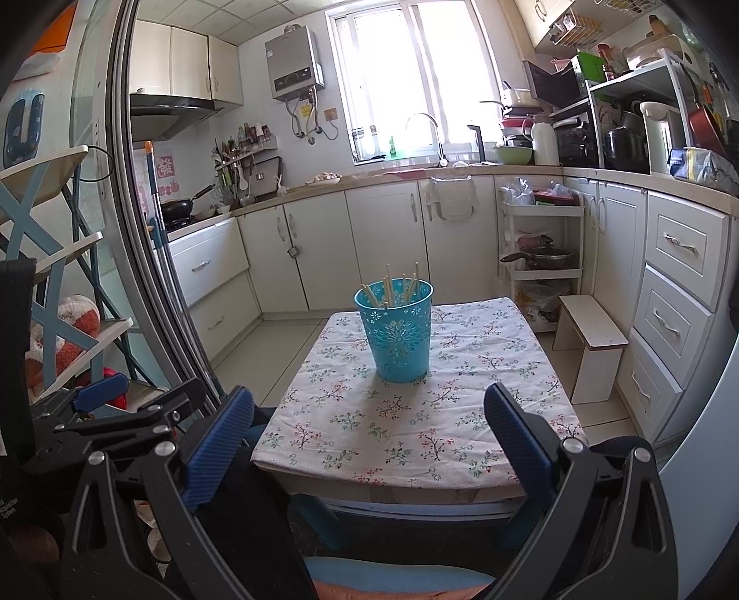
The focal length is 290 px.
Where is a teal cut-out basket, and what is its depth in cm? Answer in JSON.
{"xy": [398, 332], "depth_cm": 44.9}
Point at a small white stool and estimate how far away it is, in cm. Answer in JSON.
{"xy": [583, 326], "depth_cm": 78.1}
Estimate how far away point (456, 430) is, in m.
0.375
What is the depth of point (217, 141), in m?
1.755
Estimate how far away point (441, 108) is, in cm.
151.6
